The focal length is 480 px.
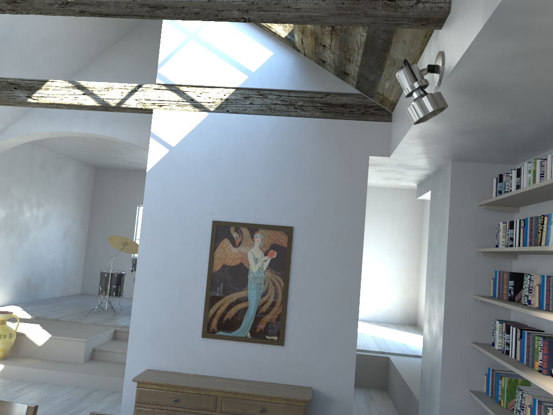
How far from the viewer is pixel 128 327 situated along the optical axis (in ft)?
24.4

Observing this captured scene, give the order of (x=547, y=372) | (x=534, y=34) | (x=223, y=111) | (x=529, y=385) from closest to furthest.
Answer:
(x=534, y=34), (x=547, y=372), (x=529, y=385), (x=223, y=111)

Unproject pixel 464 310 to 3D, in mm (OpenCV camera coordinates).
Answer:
(1605, 882, 4085)

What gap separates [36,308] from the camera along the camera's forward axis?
8.39 metres

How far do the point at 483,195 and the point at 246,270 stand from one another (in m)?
2.17

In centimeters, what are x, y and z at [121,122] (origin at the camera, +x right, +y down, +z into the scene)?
(-190, -104, 588)

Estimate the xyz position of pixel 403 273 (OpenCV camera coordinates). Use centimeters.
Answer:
(277, 143, 1042)

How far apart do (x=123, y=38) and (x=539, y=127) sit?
4908 mm

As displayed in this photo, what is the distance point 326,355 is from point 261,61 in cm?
272

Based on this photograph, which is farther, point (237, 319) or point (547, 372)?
point (237, 319)

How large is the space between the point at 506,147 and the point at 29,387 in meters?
5.75

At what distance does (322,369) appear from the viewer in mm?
4147

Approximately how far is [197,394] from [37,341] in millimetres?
3640

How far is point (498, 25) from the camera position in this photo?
1.80 metres

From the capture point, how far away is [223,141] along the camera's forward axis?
4423 mm

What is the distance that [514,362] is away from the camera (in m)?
3.31

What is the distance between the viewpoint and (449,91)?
253 cm

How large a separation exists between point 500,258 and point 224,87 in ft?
9.50

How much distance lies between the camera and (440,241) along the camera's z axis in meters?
4.40

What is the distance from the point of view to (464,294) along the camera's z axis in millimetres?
4099

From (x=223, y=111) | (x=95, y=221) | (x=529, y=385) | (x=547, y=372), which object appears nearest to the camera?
(x=547, y=372)

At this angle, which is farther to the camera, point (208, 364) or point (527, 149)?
point (208, 364)

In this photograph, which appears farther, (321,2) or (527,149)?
(527,149)
